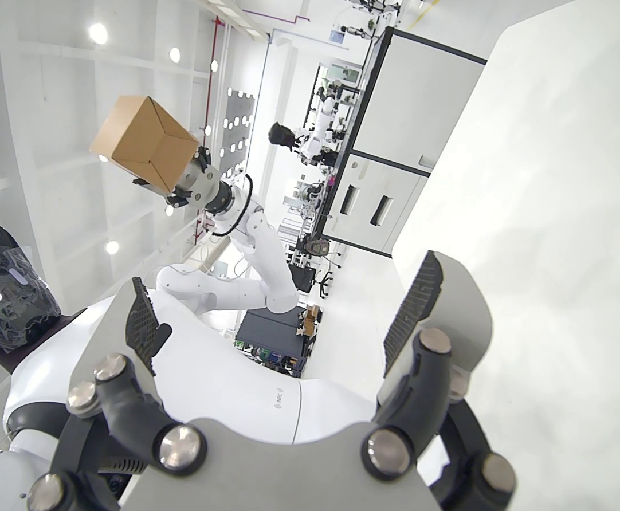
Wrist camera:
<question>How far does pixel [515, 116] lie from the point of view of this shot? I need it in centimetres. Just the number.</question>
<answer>47.7</answer>
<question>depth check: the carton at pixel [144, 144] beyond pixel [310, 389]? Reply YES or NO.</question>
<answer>NO</answer>
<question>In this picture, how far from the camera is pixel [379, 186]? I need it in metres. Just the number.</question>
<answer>1.112</answer>
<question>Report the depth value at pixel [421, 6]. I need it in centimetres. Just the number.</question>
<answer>383.5</answer>
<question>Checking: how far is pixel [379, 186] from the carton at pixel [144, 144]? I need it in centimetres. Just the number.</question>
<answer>94.5</answer>
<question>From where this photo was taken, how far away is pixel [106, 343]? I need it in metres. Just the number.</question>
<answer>0.081</answer>
